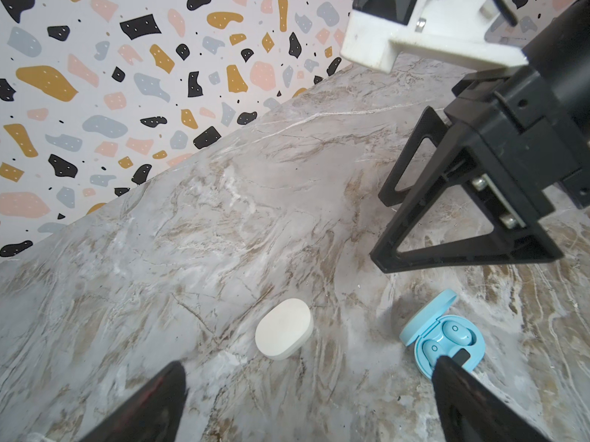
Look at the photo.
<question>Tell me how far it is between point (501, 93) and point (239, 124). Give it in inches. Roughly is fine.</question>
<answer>22 in.</answer>
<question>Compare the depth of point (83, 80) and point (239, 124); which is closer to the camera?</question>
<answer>Point (83, 80).</answer>
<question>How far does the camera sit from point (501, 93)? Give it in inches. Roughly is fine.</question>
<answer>4 in.</answer>
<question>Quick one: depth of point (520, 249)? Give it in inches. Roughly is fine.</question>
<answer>4 in.</answer>
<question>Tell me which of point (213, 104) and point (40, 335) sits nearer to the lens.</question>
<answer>Point (40, 335).</answer>
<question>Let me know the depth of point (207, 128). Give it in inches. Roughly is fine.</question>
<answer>22 in.</answer>
